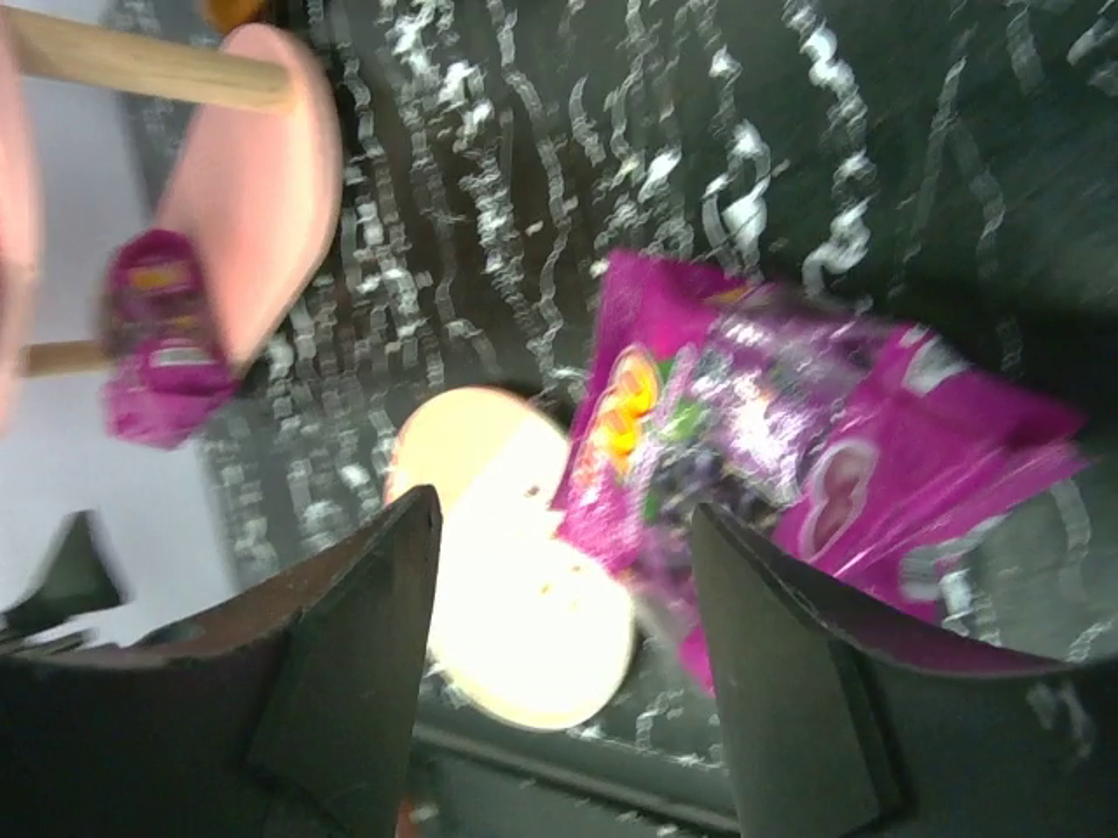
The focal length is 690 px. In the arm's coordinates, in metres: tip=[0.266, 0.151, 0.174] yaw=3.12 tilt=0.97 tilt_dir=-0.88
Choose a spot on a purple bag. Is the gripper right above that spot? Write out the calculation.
Purple bag: at (835, 426)
Where the gripper would land: (774, 442)
Gap right in the image ≈ 0.020 m
Gap up in the image ≈ 0.008 m
Image right, in the arm's axes = (cos(yaw), sin(yaw)) = (cos(3.12), sin(3.12)) = (-1.000, 0.022)
Image up, in the arm's axes = (-sin(yaw), cos(yaw)) = (-0.022, -1.000)
Move = gap right × image right + gap up × image up = 0.020 × (-1.000, 0.022) + 0.008 × (-0.022, -1.000) = (-0.020, -0.008) m
Target = tip + move = (0.266, 0.151) + (-0.020, -0.008) = (0.246, 0.143) m
Distance to move = √((-0.020)² + (-0.008)²) = 0.022 m
Lined up (within 0.02 m)? 0.022 ≥ 0.02, so no
